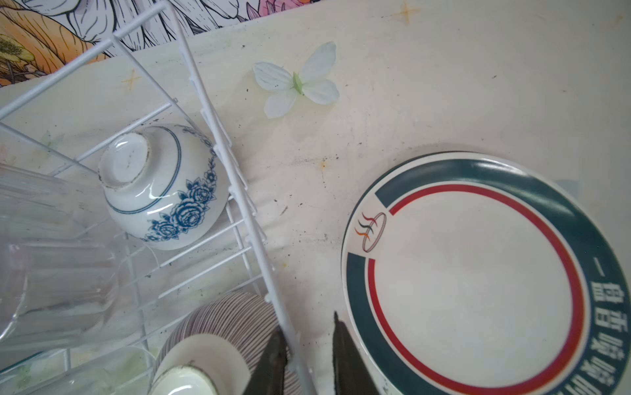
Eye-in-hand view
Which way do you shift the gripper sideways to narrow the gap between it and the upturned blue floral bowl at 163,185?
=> left
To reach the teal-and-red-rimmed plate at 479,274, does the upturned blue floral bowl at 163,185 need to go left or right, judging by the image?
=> right
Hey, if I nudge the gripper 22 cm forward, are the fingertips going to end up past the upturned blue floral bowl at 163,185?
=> yes
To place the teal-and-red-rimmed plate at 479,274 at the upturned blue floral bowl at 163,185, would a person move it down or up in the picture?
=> up
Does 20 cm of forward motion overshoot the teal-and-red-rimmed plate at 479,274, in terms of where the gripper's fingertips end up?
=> yes
